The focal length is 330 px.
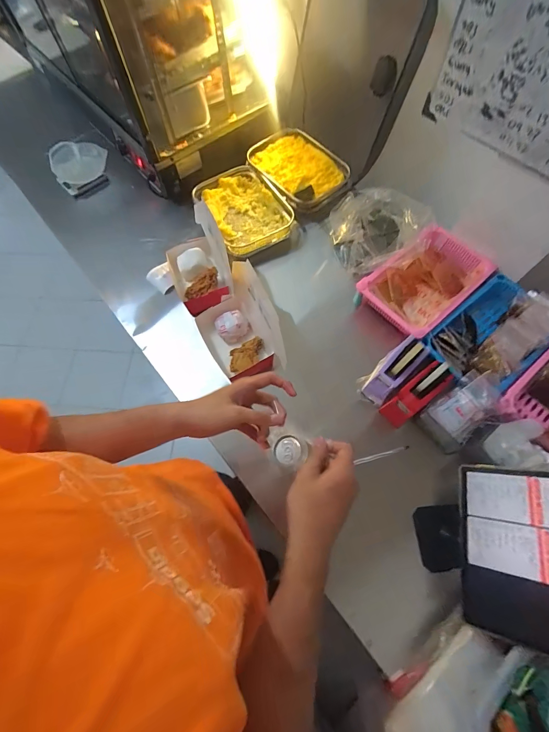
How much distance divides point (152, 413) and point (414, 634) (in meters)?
0.693

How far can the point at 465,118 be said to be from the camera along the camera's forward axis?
689 millimetres

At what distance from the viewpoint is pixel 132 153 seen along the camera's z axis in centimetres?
93.4

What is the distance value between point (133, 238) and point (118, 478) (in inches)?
44.30

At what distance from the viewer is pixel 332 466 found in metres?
0.375

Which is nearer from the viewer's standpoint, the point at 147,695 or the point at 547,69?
the point at 147,695

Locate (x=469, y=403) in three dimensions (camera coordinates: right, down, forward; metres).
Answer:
(0.395, 0.076, 0.663)

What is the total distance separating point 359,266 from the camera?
2.814 ft

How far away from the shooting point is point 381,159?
38.21 inches

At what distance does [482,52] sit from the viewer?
23.62 inches

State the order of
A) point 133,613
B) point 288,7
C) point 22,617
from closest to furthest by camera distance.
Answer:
1. point 22,617
2. point 133,613
3. point 288,7

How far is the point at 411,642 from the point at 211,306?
0.828 m

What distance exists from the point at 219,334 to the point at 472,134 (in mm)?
699

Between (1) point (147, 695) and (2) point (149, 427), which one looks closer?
(1) point (147, 695)

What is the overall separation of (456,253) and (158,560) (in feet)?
3.019

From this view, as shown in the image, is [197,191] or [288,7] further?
[288,7]

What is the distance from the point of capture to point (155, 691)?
18.3 cm

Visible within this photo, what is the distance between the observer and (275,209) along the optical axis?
946mm

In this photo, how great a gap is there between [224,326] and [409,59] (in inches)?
30.30

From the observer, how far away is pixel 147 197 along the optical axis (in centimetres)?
100.3

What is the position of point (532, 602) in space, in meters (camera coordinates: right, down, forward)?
(0.387, 0.355, 0.490)

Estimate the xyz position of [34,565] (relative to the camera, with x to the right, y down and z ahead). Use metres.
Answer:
(-0.140, 0.117, 0.191)

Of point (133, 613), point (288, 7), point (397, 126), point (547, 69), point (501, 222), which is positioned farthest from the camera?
point (288, 7)
